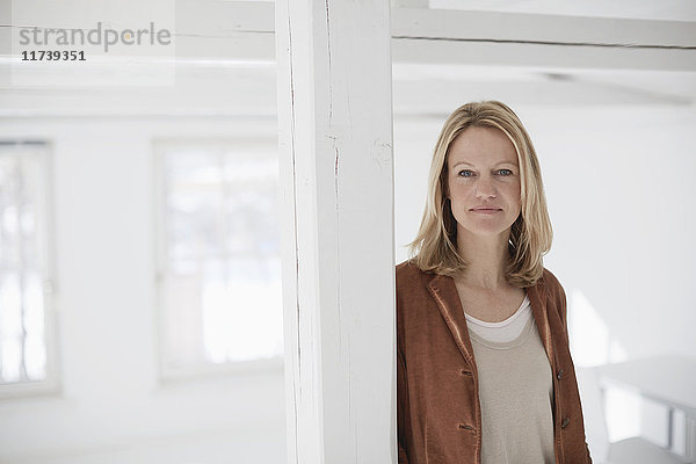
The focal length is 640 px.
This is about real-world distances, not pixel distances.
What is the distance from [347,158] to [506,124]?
40 cm

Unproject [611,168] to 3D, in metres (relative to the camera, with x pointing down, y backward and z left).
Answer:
(-0.36, -3.58, -1.48)

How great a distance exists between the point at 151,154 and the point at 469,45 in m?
3.09

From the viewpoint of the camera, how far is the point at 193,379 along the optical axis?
439cm

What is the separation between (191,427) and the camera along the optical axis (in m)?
4.36

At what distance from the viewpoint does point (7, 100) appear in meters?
1.85

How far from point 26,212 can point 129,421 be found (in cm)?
152

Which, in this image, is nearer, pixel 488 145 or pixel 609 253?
pixel 488 145

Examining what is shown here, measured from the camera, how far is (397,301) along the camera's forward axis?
1.02 metres

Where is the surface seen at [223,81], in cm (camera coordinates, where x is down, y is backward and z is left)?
(-49, -207, 41)

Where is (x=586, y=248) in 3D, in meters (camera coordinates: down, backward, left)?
(0.10, -3.82, -1.43)

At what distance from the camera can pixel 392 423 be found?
30.7 inches

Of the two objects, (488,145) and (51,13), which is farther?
(51,13)

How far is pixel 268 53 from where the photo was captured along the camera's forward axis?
1.39 metres

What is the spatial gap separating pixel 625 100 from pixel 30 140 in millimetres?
3439

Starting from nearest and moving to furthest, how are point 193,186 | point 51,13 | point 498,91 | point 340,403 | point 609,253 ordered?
point 340,403 < point 51,13 < point 498,91 < point 609,253 < point 193,186

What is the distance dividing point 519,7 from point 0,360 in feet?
12.5

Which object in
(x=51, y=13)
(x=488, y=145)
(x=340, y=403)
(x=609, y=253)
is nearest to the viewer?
(x=340, y=403)

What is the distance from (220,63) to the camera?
1.41m

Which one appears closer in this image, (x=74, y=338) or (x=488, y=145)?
(x=488, y=145)

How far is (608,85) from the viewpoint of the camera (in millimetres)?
2701

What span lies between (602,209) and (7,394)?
3.90 meters

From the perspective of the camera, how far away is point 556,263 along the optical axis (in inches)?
158
